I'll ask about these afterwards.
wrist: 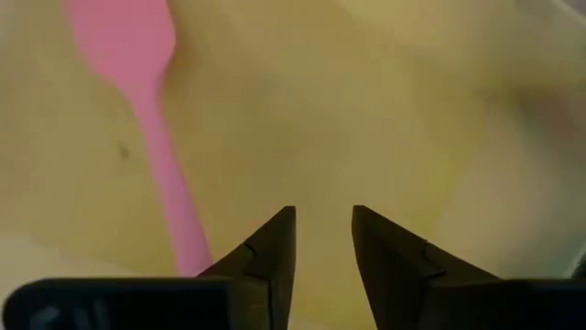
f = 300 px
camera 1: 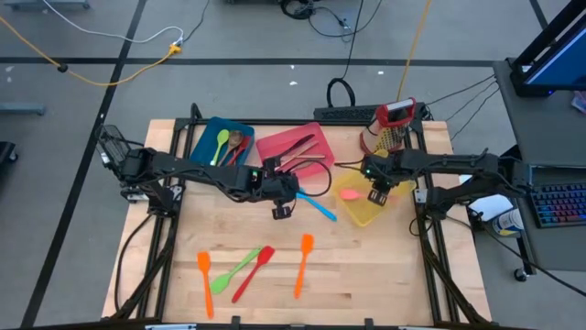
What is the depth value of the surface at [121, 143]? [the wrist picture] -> approximately 5.7 in
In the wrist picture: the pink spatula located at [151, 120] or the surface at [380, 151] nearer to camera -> the pink spatula located at [151, 120]
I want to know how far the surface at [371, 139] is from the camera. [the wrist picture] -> approximately 6.4 in
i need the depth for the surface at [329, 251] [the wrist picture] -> approximately 6.8 in
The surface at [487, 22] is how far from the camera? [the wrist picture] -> approximately 6.2 in
